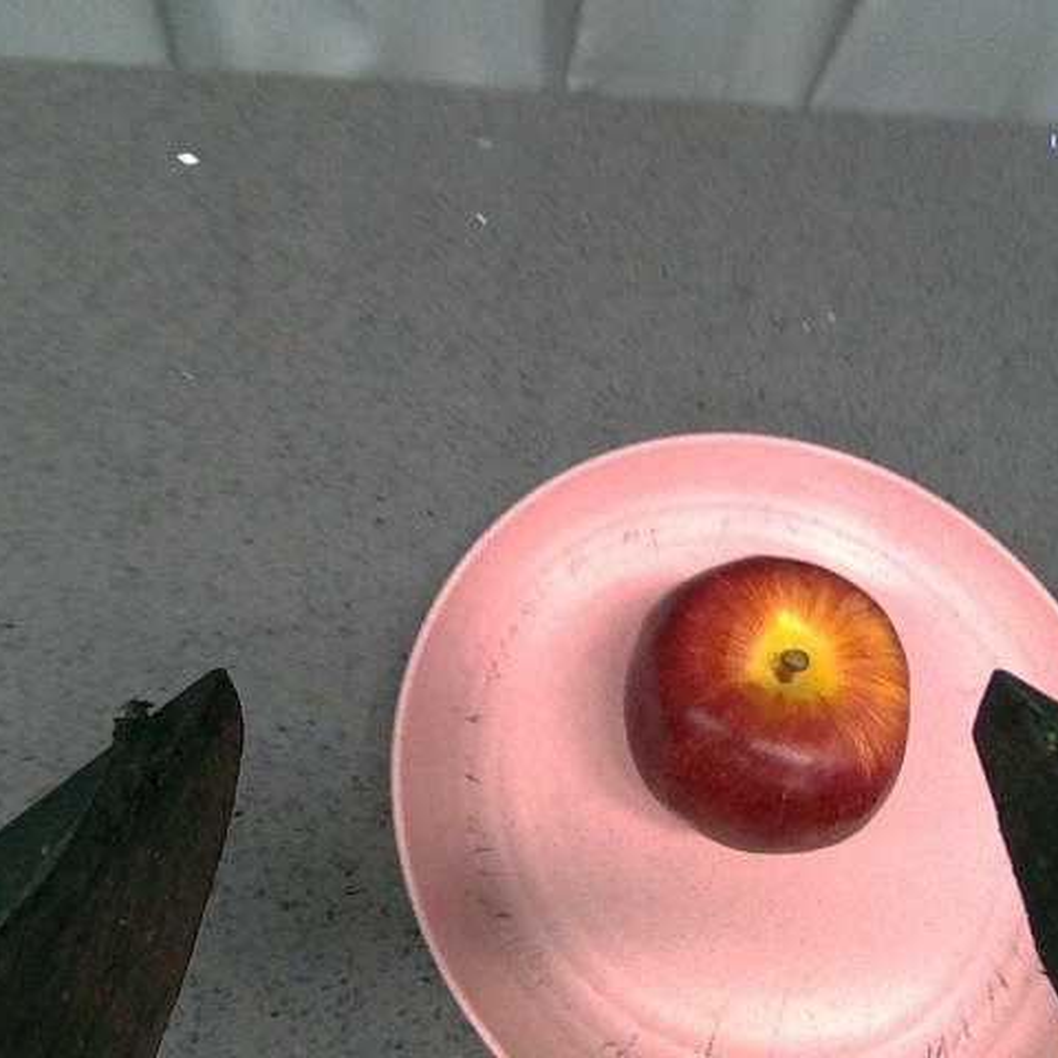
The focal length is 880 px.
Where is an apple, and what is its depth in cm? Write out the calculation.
Position in the image: (770, 671)
Opposite edges: (767, 556), (767, 851)
Span in the image = 851 − 556 = 295 px
True span ≈ 7.7 cm
Distance from the camera = focal length × true span ÷ span in the image = 880 × 7.7 ÷ 295 = 23.0 cm
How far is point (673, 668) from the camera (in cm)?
22.6
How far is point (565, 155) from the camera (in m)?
0.421
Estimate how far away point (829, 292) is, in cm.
39.0
